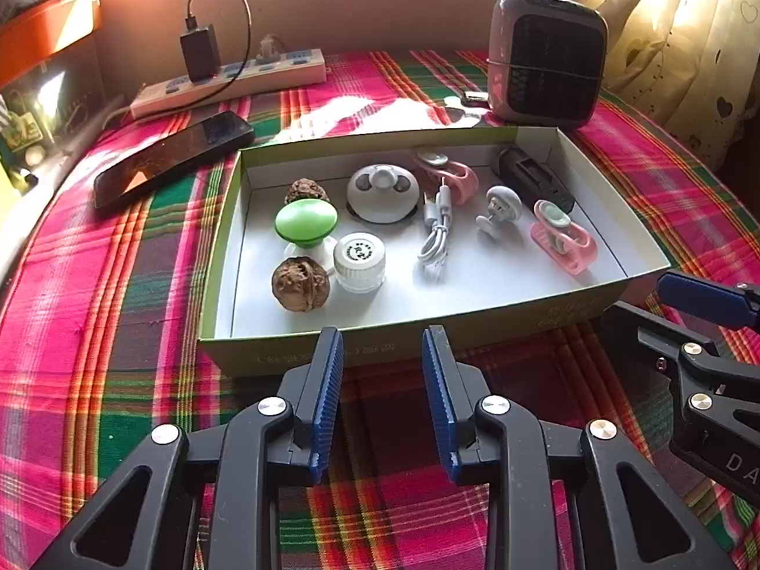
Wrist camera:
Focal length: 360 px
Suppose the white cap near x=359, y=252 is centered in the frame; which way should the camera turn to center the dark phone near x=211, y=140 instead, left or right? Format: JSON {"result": "left"}
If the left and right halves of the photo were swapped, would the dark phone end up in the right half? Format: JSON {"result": "yes"}
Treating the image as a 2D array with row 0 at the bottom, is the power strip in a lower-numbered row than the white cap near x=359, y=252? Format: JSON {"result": "no"}
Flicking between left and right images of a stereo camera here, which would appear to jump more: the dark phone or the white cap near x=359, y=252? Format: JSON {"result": "the white cap"}
